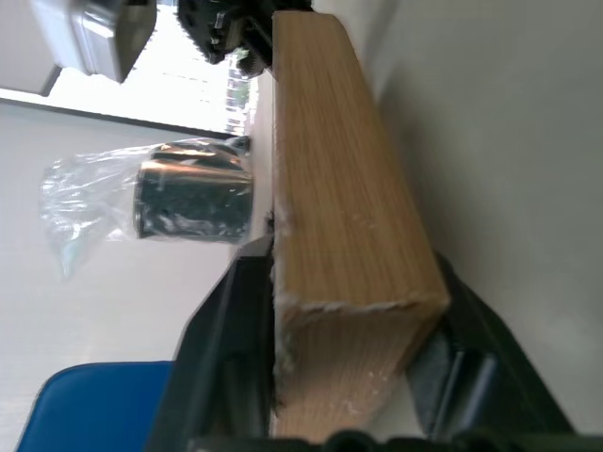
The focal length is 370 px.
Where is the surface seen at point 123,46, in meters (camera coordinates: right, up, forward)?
(-0.067, 0.069, 0.139)

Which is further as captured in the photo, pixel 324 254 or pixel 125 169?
pixel 125 169

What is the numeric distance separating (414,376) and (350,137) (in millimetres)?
54

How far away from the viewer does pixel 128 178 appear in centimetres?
43.6

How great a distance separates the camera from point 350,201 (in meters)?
0.072

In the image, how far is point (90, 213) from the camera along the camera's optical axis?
1.430 ft

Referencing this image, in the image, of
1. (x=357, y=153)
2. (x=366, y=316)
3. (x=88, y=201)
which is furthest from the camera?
(x=88, y=201)

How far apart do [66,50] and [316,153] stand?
0.377 feet

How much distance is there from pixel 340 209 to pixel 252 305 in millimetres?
24

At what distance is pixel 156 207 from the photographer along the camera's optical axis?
430 millimetres

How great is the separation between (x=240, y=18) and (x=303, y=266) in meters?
0.161

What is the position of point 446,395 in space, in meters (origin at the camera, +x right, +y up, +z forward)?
(0.026, -0.030, 0.065)

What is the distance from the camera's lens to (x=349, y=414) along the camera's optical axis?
0.306 feet

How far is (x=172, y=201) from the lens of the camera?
1.426 feet

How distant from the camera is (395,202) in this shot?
72 millimetres

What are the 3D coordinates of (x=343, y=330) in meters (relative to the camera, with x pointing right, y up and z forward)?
(0.007, -0.017, 0.062)

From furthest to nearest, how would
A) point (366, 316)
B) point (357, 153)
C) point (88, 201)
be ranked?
point (88, 201) → point (357, 153) → point (366, 316)

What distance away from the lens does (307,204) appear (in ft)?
0.228

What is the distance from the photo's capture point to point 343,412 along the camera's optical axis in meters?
0.092

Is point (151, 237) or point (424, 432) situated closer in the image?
point (424, 432)

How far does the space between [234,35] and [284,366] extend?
0.169m
